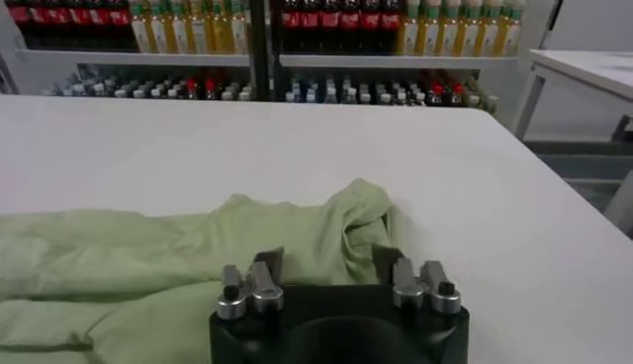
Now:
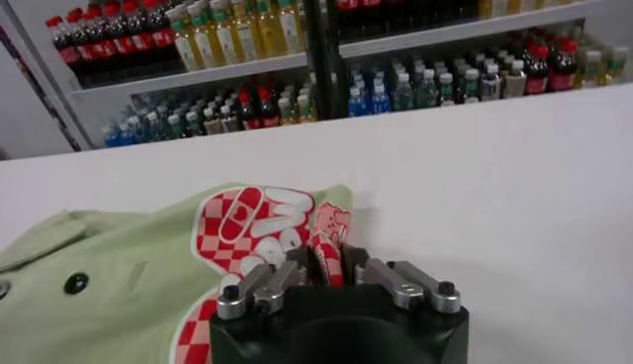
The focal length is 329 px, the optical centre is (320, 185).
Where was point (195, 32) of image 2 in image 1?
[152, 18]
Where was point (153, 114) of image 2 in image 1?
[100, 86]
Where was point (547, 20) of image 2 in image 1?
[445, 65]
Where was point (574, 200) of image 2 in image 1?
[357, 155]
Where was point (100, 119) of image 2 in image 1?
[41, 82]
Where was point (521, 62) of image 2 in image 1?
[423, 95]
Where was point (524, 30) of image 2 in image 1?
[432, 70]
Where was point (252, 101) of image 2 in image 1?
[199, 89]
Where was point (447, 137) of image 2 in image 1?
[310, 119]
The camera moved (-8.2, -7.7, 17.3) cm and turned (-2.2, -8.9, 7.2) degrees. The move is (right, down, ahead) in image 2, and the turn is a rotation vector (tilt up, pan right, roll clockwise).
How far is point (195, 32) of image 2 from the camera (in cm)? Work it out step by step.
Same point in image 1: (152, 18)
Lens distortion: small
With the camera's turn undone = (152, 18) rotated by (2.2, 8.9, -7.2) degrees = (191, 32)
Parallax in x = 191 - 195 = -4 px, too small to triangulate
Depth by eye ≈ 105.2 cm
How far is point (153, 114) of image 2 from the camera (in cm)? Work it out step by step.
Same point in image 1: (100, 86)
Lens distortion: small
With the camera's turn undone = (100, 86) rotated by (2.2, 8.9, -7.2) degrees = (155, 105)
Parallax in y = 105 - 114 = -9 px, too small to triangulate
Depth by eye ≈ 122.1 cm
